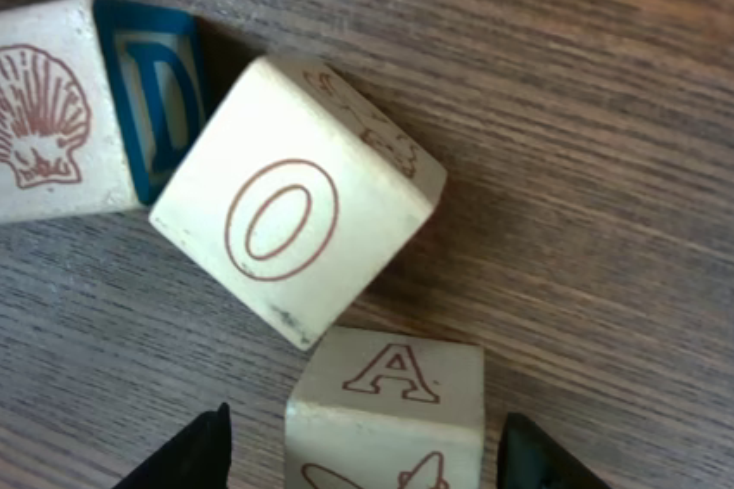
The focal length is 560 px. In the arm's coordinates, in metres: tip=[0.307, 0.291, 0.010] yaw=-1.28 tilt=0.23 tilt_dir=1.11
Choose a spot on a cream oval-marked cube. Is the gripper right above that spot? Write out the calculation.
Cream oval-marked cube: pixel (303, 192)
Going straight down, the gripper lands at: (363, 439)
Offset right in the picture ~ -0.005 m
Offset up in the picture ~ 0.044 m
Picture right, in the arm's axes = (cos(yaw), sin(yaw)) = (cos(-1.28), sin(-1.28)) = (0.287, -0.958)
Picture up, in the arm's axes = (-sin(yaw), cos(yaw)) = (0.958, 0.287)
Move = offset right * picture right + offset up * picture up = -0.005 * (0.287, -0.958) + 0.044 * (0.958, 0.287) = (0.041, 0.017) m
Goal = tip + move = (0.307, 0.291) + (0.041, 0.017) = (0.348, 0.308) m
Distance to move = sqrt(0.041**2 + 0.017**2) = 0.044 m
Lined up (within 0.02 m)? 0.044 >= 0.02, so no
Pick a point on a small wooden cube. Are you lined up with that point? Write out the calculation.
Small wooden cube: pixel (64, 80)
Going straight down, the gripper lands at: (363, 439)
Offset right in the picture ~ -0.040 m
Offset up in the picture ~ 0.059 m
Picture right, in the arm's axes = (cos(yaw), sin(yaw)) = (cos(-1.28), sin(-1.28)) = (0.287, -0.958)
Picture up, in the arm's axes = (-sin(yaw), cos(yaw)) = (0.958, 0.287)
Move = offset right * picture right + offset up * picture up = -0.040 * (0.287, -0.958) + 0.059 * (0.958, 0.287) = (0.045, 0.055) m
Goal = tip + move = (0.307, 0.291) + (0.045, 0.055) = (0.352, 0.346) m
Distance to move = sqrt(0.045**2 + 0.055**2) = 0.071 m
Lined up (within 0.02 m)? 0.071 >= 0.02, so no
